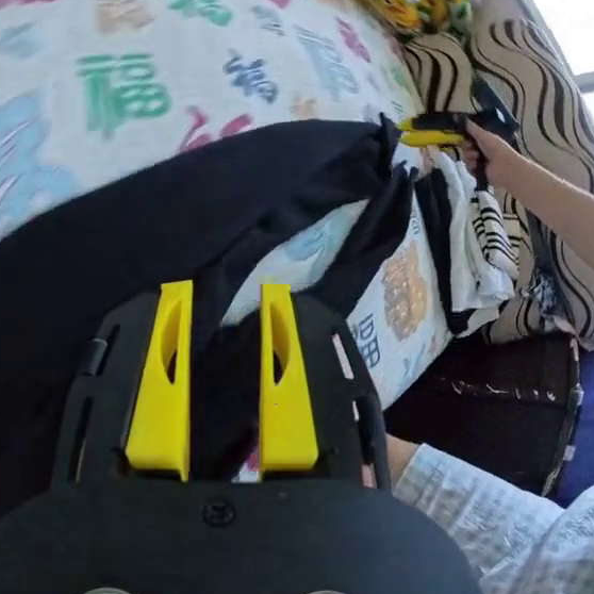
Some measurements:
Subtracting the depth of the point at x=146, y=146 from that of the point at x=422, y=98 gives 53.7 centimeters.
The distance of the point at x=17, y=133 from the point at x=477, y=332 is about 110.4 centimeters.
Of the point at x=17, y=133 and the point at x=483, y=256, the one sitting further away is the point at x=483, y=256.
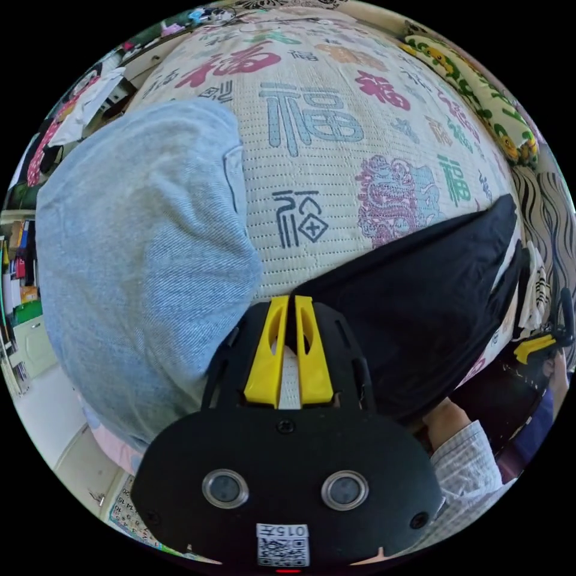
Subtracting the depth of the point at x=348, y=269 from that of the point at x=395, y=390 gives 3.2 centimeters.
The distance of the point at x=372, y=305 from the point at x=395, y=390 is about 15.0 centimeters.
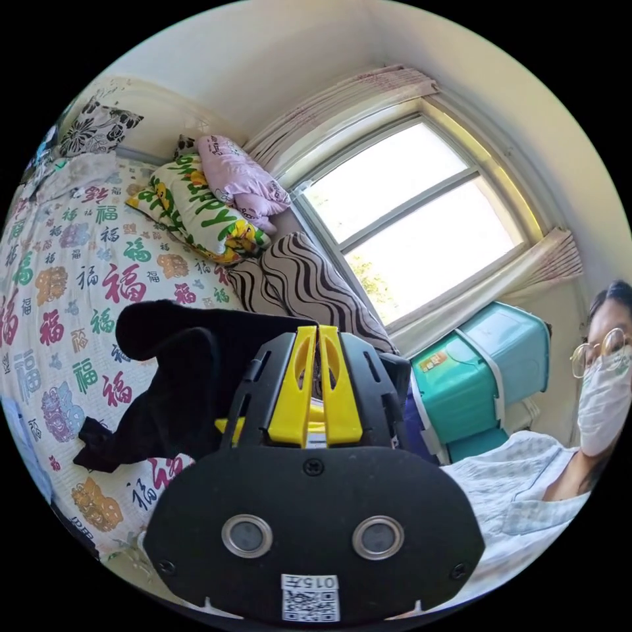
Subtracting the depth of the point at x=351, y=388 from that of the point at x=386, y=304 gives 129.7 centimeters.
The distance of the point at x=386, y=304 from the point at x=303, y=290 is about 65.1 centimeters.
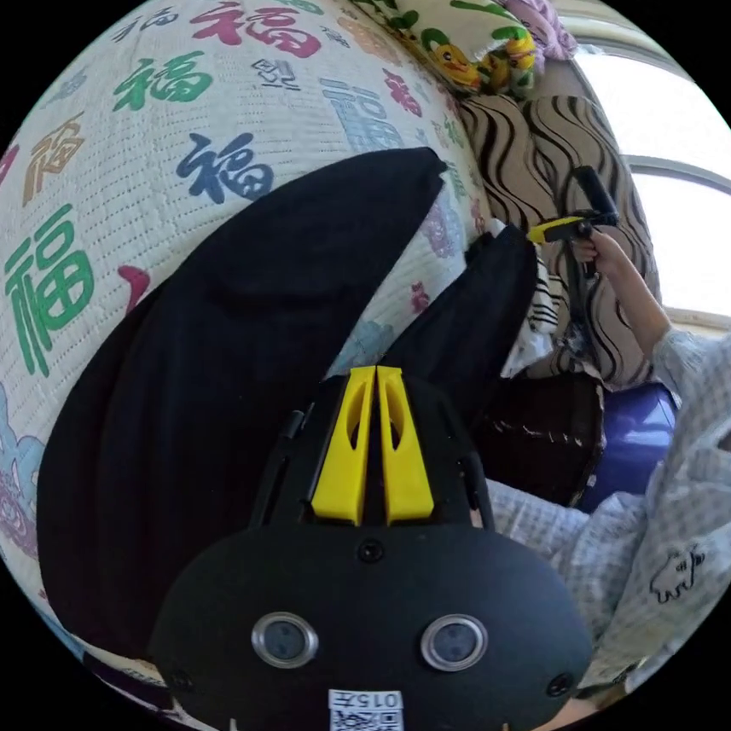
Subtracting the depth of the point at x=407, y=560 from that of the point at x=502, y=189 gives 47.1 centimeters.
The distance of the point at x=392, y=313 from the point at x=403, y=179 is about 17.7 centimeters.
